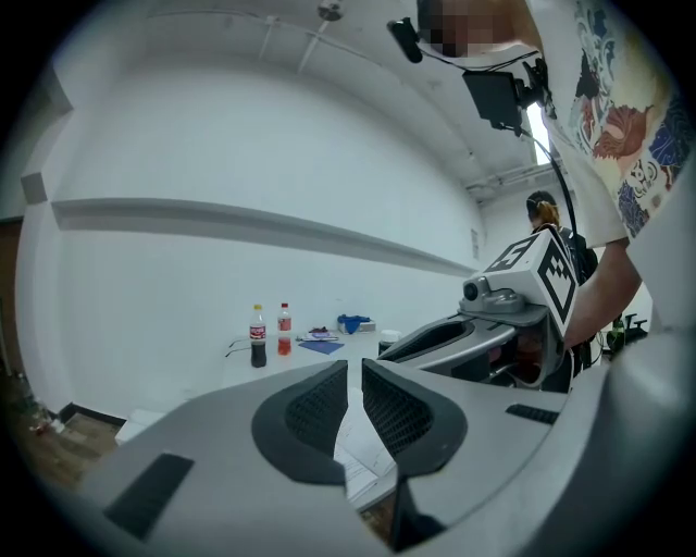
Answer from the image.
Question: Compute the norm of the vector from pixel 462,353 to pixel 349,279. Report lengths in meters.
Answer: 1.21 m

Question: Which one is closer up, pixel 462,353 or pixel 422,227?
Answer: pixel 462,353

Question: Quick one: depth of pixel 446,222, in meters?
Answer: 1.93 m

